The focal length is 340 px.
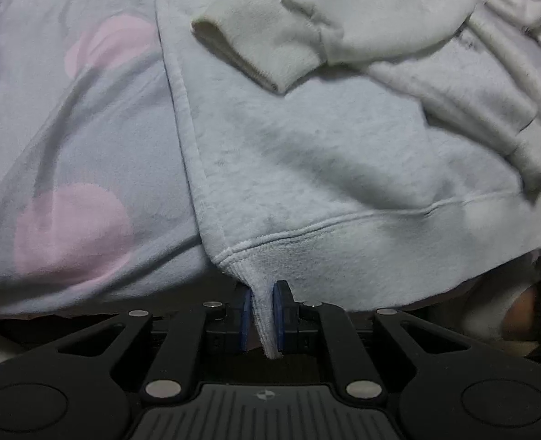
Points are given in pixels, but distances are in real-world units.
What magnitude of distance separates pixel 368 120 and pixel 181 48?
0.132 m

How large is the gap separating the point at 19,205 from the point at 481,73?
0.399 m

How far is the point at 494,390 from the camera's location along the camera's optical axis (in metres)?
0.052

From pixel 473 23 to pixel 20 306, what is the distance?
0.560 m

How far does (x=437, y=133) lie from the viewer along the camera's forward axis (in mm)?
236

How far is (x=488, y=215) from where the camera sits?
0.227m

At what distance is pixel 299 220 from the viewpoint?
0.562 feet

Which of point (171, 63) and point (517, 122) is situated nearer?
point (171, 63)

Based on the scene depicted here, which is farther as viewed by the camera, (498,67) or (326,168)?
(498,67)

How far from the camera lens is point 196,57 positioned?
20.0 cm

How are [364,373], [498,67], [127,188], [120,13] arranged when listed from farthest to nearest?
1. [498,67]
2. [120,13]
3. [127,188]
4. [364,373]

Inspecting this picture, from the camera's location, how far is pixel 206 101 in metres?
0.189

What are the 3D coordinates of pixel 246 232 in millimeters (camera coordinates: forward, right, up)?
(163, -11, -6)

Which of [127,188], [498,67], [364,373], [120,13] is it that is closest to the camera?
[364,373]

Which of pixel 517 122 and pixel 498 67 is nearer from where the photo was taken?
pixel 517 122

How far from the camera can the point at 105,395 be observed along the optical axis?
0.178 feet

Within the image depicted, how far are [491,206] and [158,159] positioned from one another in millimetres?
246

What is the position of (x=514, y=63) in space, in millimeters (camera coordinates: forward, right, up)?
(318, 314, 196)

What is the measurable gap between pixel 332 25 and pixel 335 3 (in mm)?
33

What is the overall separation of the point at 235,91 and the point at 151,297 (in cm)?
13.2

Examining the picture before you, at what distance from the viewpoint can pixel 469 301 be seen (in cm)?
46.0

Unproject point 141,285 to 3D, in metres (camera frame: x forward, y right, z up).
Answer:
(0.178, -0.071, -0.037)

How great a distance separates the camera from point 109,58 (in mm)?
194
